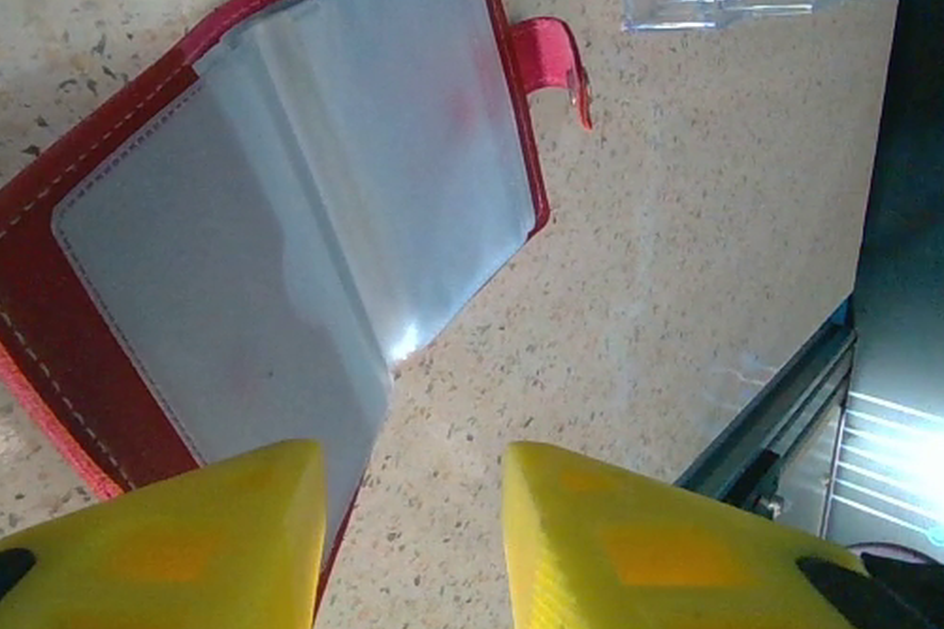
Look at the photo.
### need to line the fingers up with the open card holder near (274, 211), which way, left or right?
left

### Tell me the along-axis distance from the gripper's tips to the open card holder near (274, 211). [inches] Just the number.
2.3

